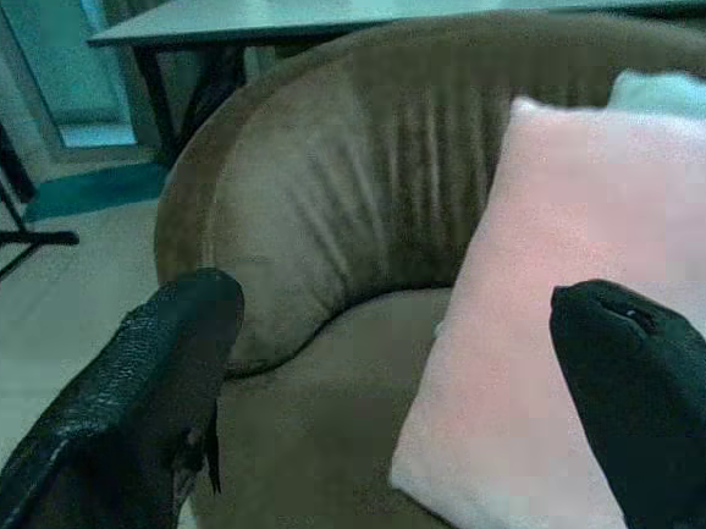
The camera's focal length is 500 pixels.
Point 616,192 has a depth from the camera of 15.6 inches.
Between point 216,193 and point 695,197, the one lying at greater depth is point 216,193.
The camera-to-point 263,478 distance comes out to 20.5 inches.
